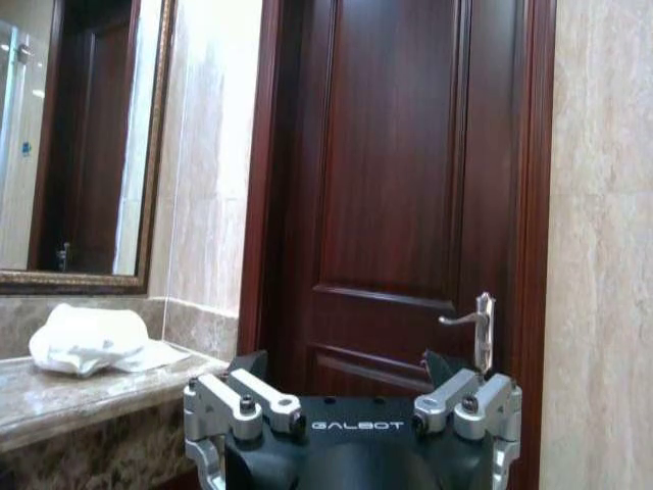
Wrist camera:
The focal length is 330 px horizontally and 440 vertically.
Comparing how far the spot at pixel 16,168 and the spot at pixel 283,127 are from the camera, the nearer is the spot at pixel 283,127.
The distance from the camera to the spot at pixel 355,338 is 38.7 inches.
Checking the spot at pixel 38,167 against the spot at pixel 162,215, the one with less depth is the spot at pixel 162,215.
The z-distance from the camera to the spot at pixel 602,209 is 25.6 inches.
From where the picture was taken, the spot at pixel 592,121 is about 26.5 inches away.
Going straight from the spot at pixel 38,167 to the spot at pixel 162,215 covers 43.3 inches.
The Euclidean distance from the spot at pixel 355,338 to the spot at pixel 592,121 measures 26.8 inches.
